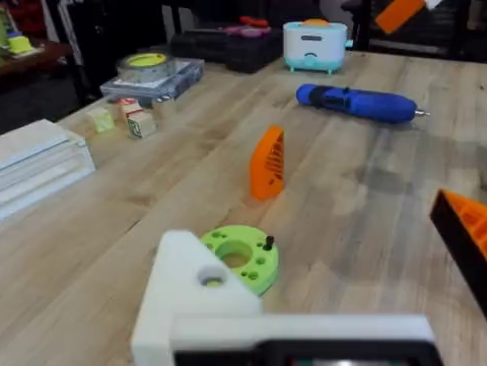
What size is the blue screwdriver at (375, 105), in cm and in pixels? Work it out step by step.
Actual size ≈ 22.4 cm
Edges: (297, 90), (426, 115)
Size in pixels = √((426 − 297)² + (115 − 90)²) = 131 px
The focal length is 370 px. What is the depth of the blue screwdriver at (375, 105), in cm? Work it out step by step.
Depth = focal length × actual size ÷ size in pixels = 370 × 22.4 ÷ 131 = 63.3 cm
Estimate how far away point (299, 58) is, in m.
0.80
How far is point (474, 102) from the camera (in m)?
0.67
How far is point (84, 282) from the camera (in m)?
0.37
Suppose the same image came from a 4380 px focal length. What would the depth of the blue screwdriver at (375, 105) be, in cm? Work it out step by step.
Depth = focal length × actual size ÷ size in pixels = 4380 × 22.4 ÷ 131 = 748.9 cm
